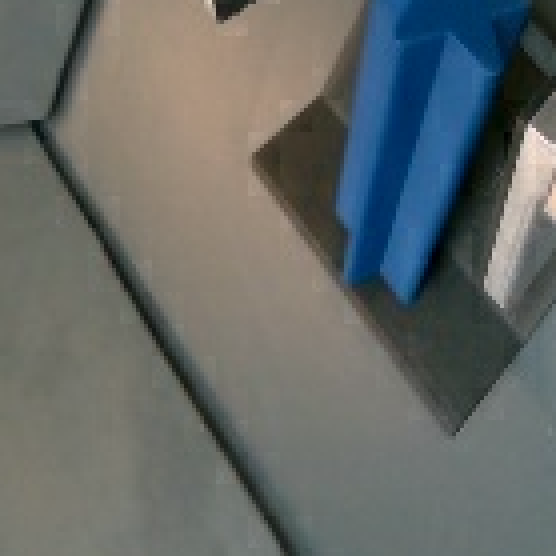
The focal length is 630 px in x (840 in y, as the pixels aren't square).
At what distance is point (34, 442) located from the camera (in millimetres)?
350

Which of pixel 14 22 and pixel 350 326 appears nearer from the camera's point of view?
pixel 350 326

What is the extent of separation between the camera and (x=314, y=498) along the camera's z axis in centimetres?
31.8

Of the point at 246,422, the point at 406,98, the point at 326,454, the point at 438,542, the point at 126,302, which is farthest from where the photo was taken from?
the point at 126,302

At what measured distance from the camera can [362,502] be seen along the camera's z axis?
301mm

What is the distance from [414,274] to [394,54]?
0.262 ft

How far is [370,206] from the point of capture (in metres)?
0.209

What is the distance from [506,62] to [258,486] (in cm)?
22.8

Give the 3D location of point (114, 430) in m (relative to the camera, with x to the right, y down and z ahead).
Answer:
(-0.087, 0.061, 0.348)

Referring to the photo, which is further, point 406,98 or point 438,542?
point 438,542

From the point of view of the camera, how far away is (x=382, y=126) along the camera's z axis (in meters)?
0.180

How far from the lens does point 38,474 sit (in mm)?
345

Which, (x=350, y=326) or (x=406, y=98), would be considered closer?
(x=406, y=98)

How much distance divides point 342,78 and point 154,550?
20.0 centimetres

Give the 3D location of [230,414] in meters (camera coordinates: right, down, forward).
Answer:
(-0.025, 0.055, 0.347)

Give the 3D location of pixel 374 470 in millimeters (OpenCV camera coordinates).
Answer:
(46, 67, 294)

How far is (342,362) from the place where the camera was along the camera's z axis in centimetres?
29.7

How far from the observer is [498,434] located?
0.836ft

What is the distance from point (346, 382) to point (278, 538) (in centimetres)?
8.1

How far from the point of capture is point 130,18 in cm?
35.5

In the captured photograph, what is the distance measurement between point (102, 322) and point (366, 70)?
22.6cm

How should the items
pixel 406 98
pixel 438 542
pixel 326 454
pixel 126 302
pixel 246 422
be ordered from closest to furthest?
pixel 406 98
pixel 438 542
pixel 326 454
pixel 246 422
pixel 126 302
